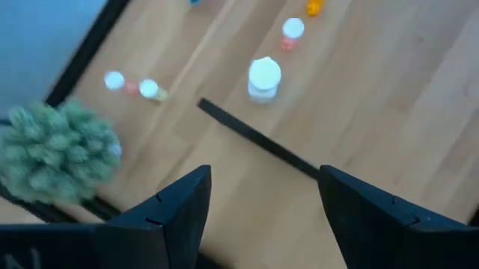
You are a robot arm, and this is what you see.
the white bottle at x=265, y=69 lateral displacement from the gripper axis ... 18 millimeters to the right.
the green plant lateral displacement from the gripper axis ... 235 millimeters to the left.
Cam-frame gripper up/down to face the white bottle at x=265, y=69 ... Up.
